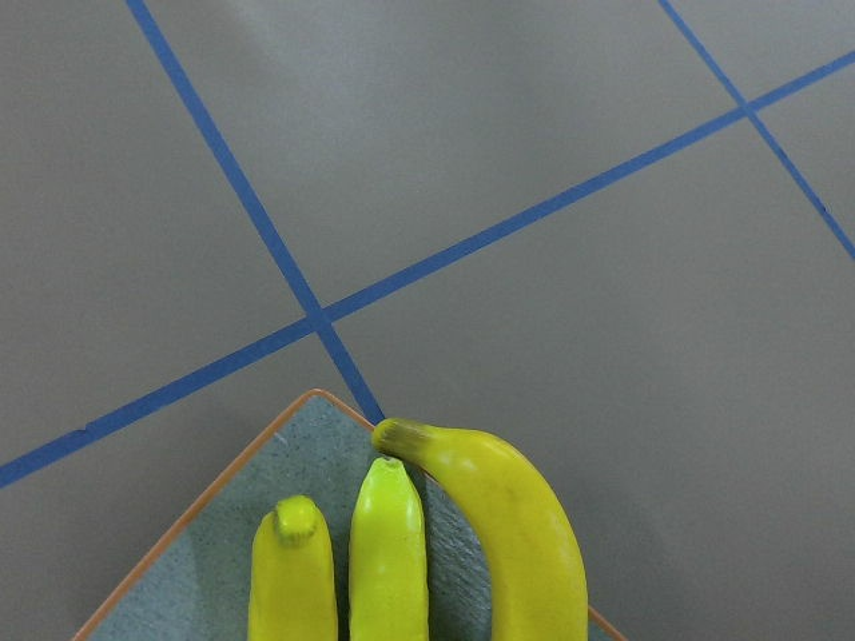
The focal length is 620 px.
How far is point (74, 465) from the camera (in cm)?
30.8
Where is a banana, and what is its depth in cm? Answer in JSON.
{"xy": [291, 590], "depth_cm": 23.6}
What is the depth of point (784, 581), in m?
0.387
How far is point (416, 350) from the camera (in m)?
0.373
